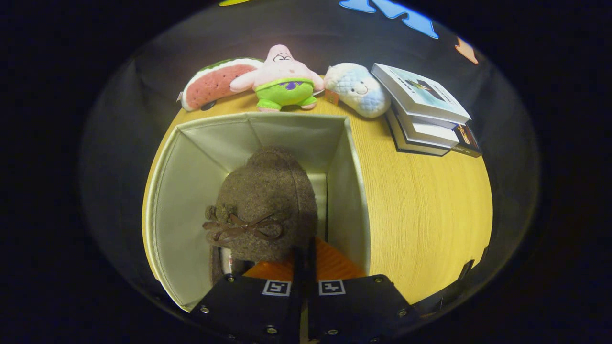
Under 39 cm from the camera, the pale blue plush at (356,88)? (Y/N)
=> Y.
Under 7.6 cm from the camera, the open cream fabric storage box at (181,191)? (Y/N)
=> N.
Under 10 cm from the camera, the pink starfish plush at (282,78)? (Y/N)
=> N.
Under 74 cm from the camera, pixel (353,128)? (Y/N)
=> Y.
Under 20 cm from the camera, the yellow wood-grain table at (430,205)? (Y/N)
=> N.
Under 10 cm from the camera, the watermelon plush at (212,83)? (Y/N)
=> N.
